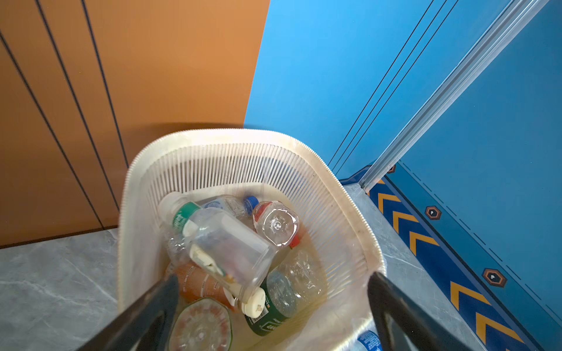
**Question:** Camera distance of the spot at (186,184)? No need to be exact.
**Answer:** 30 centimeters.

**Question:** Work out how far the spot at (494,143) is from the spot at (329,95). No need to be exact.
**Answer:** 47 centimeters.

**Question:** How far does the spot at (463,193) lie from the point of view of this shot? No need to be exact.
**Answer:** 57 centimeters.

